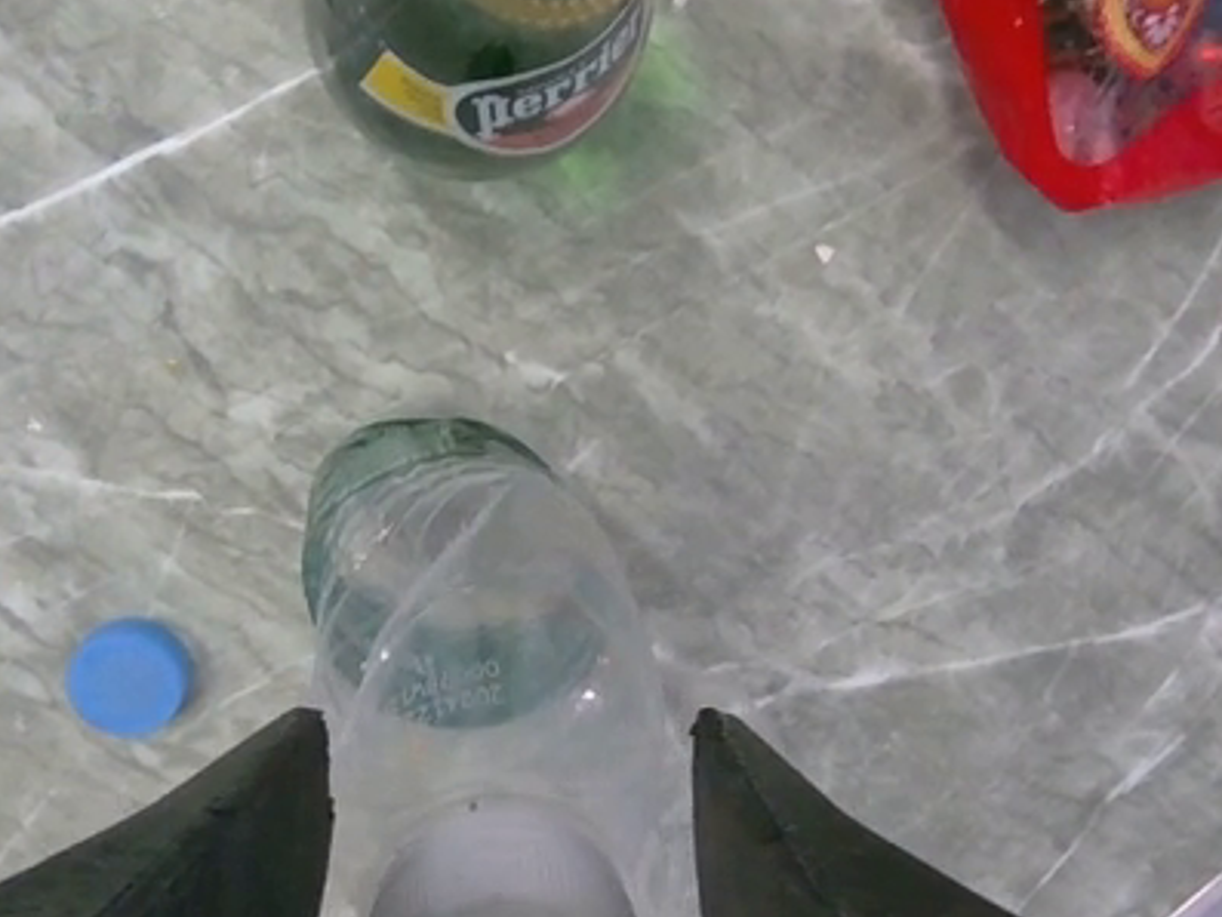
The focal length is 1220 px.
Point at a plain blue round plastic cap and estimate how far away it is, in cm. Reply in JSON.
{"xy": [133, 675], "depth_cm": 33.7}
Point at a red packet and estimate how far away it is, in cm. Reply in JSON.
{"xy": [1165, 20], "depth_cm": 27.0}
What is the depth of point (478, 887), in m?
0.128
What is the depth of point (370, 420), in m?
0.332
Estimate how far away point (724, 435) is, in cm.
34.5
